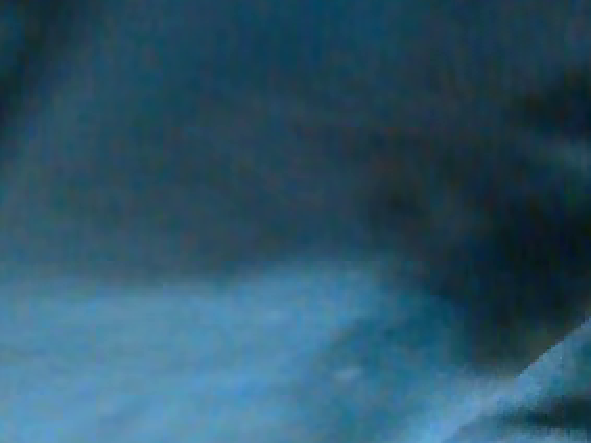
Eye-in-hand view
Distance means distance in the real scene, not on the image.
distance the spot at (157, 322) to the spot at (40, 299) - 25 mm
the spot at (24, 153) depth estimate - 123 mm
the spot at (24, 153) distance from the spot at (583, 320) - 130 mm
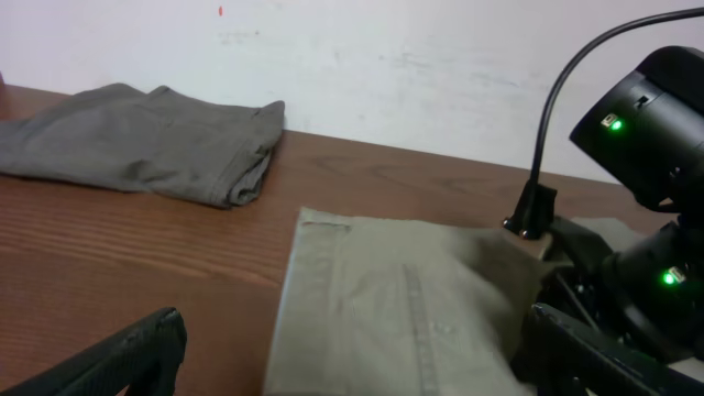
distance the spot at (651, 325) to the spot at (343, 277) - 222 mm
the spot at (651, 325) depth estimate - 191 mm
the spot at (362, 356) distance from the spot at (669, 246) - 204 mm
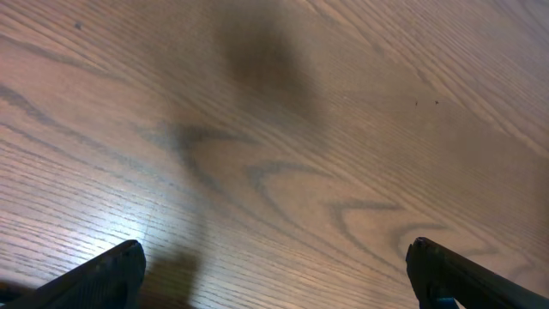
distance the spot at (284, 82) to the spot at (145, 87) - 148 mm
the spot at (418, 149) depth estimate - 382 mm
the spot at (464, 97) distance from the spot at (418, 149) - 125 mm
